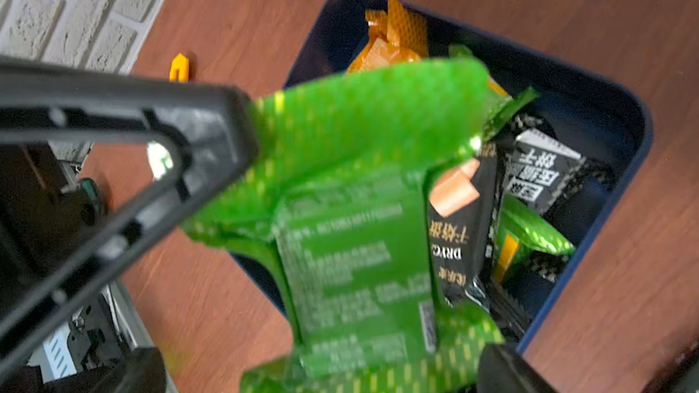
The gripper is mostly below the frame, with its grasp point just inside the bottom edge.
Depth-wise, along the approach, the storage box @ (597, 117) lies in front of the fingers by 13.9 centimeters.
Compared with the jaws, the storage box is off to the right.
